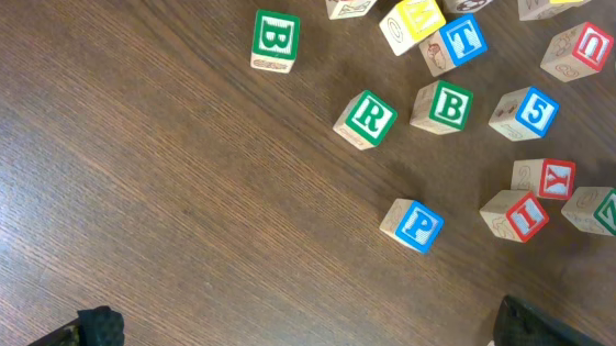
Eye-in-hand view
**Question:** To keep a tool well away from the wooden block located at (515, 218), on which side of the green block located at (371, 116) should it wait, left or right in the image?
**Answer:** left

**Question:** To push the yellow block located at (415, 20) off the farther of the photo's left and right edges, which side of it do I poke, left or right?
**Answer:** right

**Question:** Suppose the yellow block located at (415, 20) is centered in the frame; which way should the camera turn to center the wooden block located at (515, 218) instead, right or left?
**Answer:** right

